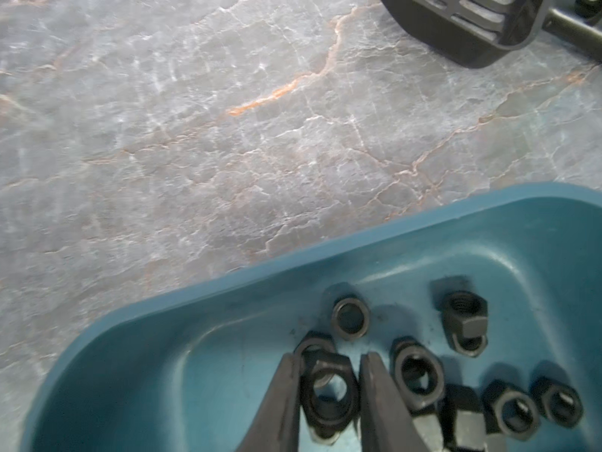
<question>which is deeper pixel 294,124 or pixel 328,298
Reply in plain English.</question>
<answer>Pixel 294,124 is the farther one.</answer>
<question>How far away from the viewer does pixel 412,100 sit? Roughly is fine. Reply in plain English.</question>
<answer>It's 7 inches away.</answer>
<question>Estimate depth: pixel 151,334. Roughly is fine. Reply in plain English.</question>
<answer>It's about 5 inches away.</answer>
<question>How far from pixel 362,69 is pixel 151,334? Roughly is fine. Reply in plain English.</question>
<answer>Around 8 inches.</answer>
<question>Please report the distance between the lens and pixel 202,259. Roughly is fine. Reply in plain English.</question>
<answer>7 inches or so.</answer>
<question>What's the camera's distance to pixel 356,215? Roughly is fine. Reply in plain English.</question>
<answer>6 inches.</answer>
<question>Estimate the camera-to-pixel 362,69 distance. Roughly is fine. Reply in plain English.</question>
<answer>Looks like 7 inches.</answer>
